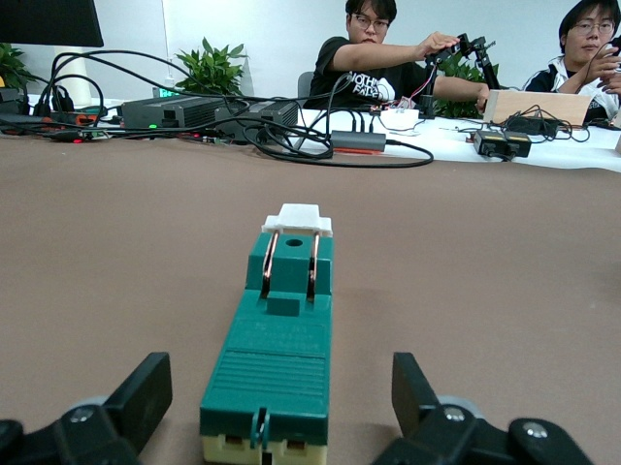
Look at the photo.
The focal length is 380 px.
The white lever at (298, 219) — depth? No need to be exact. approx. 22 cm
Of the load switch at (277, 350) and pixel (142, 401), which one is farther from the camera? the load switch at (277, 350)
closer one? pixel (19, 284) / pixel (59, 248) pixel (19, 284)
